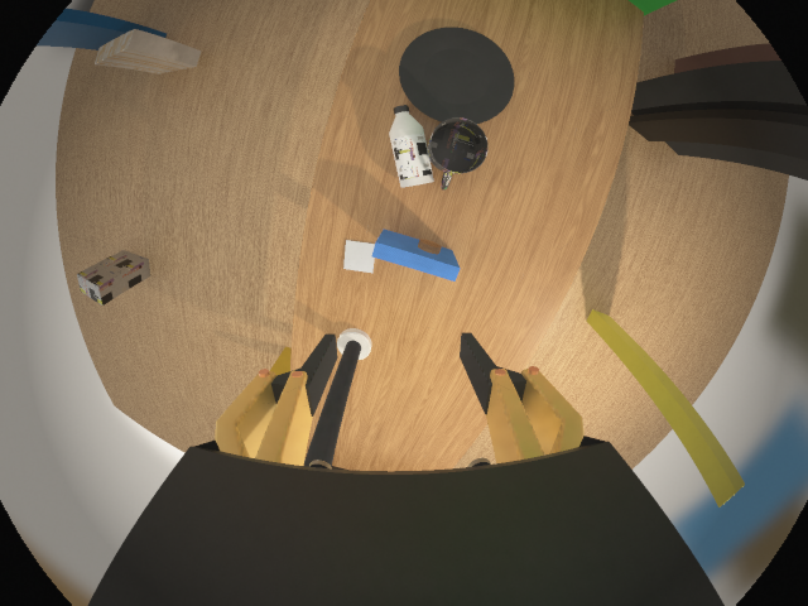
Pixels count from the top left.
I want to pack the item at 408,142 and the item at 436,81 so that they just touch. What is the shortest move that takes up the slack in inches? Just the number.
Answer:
0.6
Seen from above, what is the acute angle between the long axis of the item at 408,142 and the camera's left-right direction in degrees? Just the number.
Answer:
78
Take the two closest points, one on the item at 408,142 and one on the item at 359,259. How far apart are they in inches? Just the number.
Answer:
5.5
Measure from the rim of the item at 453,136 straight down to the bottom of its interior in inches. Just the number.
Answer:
4.3
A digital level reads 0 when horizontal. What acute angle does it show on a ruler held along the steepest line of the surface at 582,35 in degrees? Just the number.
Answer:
0
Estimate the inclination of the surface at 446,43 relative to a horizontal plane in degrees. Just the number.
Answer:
17
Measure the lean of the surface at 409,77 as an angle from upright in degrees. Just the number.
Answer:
73
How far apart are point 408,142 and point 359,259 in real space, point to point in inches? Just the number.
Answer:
11.0
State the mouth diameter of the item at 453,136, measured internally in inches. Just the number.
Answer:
3.8
